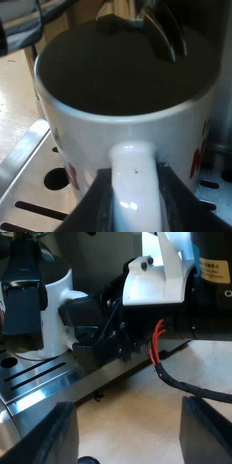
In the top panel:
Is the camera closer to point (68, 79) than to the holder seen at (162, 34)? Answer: no
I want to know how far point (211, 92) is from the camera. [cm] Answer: approx. 12.1 centimeters
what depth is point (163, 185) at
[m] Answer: approx. 0.093 meters
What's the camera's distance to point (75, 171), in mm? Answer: approx. 139 millimeters
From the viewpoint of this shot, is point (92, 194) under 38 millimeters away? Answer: no
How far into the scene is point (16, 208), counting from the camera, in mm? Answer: approx. 191 millimeters
